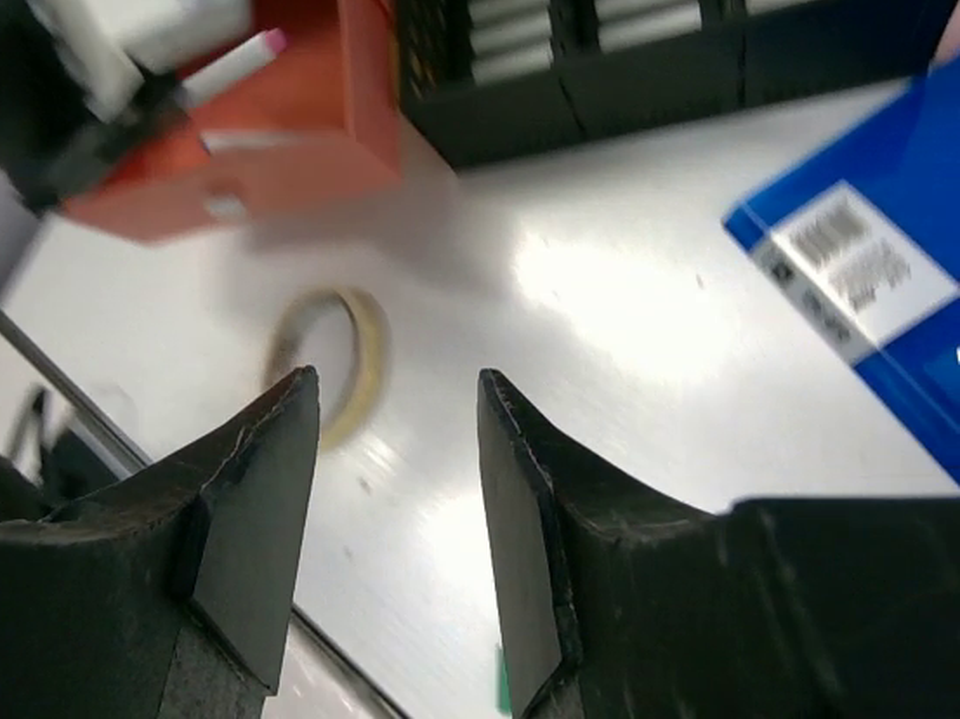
Q1. The blue plastic folder at <853, 233> is the target. Which way does the marker at <240, 63> have to move in the image to reach it, right or left?
A. right
B. left
A1. A

Q2. The marker at <240, 63> is the goal: which vertical direction on screen gets the blue plastic folder at <853, 233> there?
A. up
B. down
A2. A

Q3. Would the fingertips stop short of being level with the marker at <240, 63> if the gripper moved 3 inches the way it points?
A. No
B. Yes
A3. B

